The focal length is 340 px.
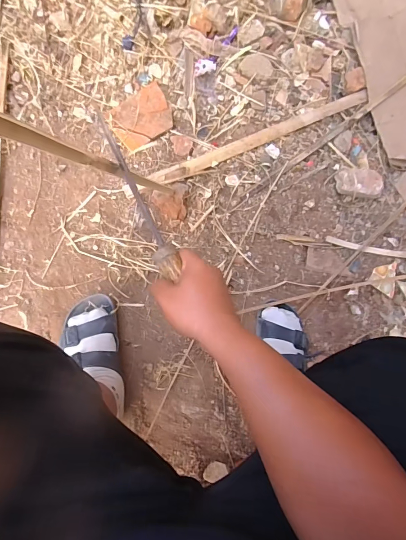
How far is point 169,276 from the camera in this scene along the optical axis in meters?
0.394

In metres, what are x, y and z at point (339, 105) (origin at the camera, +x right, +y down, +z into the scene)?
(0.341, -0.412, 0.841)

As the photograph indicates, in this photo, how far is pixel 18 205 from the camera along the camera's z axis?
2.449 feet

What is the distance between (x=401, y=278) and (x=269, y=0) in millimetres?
768

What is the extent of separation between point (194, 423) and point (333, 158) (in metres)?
0.692

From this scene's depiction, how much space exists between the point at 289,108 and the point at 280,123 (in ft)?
0.180

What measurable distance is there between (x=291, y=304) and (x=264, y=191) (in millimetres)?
275

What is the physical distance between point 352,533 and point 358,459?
0.163 feet

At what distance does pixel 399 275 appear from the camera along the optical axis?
2.523 feet

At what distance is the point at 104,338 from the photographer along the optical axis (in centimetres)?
65.1

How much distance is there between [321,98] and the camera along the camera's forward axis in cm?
84.8

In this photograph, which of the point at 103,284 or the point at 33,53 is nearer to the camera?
the point at 103,284

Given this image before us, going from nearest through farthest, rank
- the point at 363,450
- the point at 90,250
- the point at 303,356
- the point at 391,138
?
the point at 363,450 < the point at 303,356 < the point at 90,250 < the point at 391,138

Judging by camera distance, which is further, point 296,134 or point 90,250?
point 296,134

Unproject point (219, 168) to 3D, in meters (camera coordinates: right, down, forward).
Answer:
(0.040, -0.239, 0.792)

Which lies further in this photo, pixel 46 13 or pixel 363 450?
pixel 46 13

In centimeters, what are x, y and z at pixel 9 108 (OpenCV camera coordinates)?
(-45.1, -37.8, 78.6)

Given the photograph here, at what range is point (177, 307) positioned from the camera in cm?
36.5

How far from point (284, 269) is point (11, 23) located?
874 millimetres

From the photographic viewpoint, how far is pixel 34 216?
2.455 feet

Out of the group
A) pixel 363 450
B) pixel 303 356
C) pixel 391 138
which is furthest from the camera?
pixel 391 138

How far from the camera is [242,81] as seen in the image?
0.831m

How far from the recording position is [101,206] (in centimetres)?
75.5
